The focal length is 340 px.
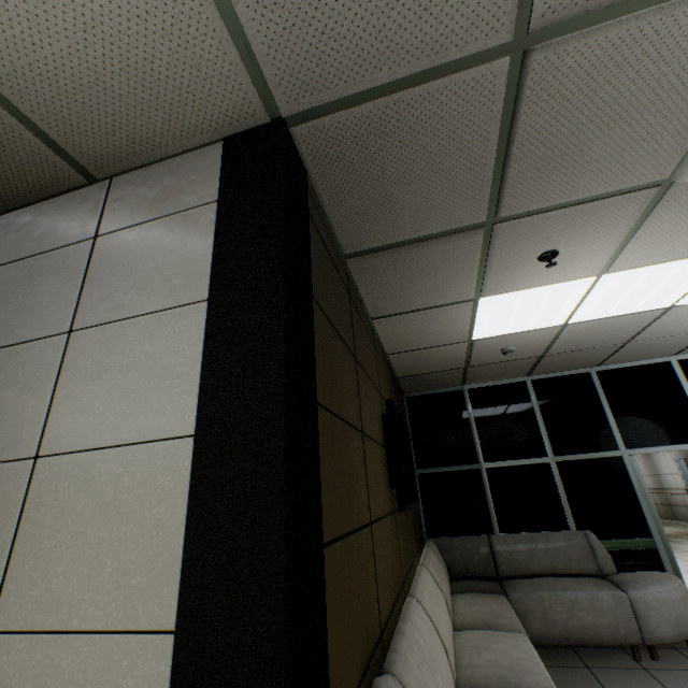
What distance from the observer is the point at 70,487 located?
1114 millimetres

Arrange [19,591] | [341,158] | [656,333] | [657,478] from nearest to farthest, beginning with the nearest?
[19,591]
[341,158]
[656,333]
[657,478]

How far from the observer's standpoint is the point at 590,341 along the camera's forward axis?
430 centimetres

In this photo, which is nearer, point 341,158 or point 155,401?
point 155,401

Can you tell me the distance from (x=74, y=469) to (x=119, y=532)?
0.98ft

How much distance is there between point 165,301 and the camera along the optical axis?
132 cm

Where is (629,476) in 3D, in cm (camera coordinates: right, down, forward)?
(394, 183, 475)

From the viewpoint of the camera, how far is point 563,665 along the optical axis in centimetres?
352

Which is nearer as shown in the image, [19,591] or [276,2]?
[19,591]

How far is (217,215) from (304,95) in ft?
2.05

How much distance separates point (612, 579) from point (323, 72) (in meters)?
5.69

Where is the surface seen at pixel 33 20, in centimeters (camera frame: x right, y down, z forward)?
(-105, -109, 116)

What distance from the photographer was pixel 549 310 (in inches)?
135

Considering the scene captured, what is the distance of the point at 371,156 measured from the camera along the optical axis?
1719 mm

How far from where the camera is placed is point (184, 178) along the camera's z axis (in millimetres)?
1577

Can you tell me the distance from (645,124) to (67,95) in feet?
8.48

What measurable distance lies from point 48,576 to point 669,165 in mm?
3278

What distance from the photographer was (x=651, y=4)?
4.11 feet

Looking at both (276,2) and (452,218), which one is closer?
(276,2)

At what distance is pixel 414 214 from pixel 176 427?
175cm

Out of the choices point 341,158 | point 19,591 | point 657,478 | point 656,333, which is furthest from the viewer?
point 657,478

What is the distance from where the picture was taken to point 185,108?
1.45 meters

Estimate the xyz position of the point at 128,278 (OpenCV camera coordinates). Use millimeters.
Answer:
(-890, -269, 1421)
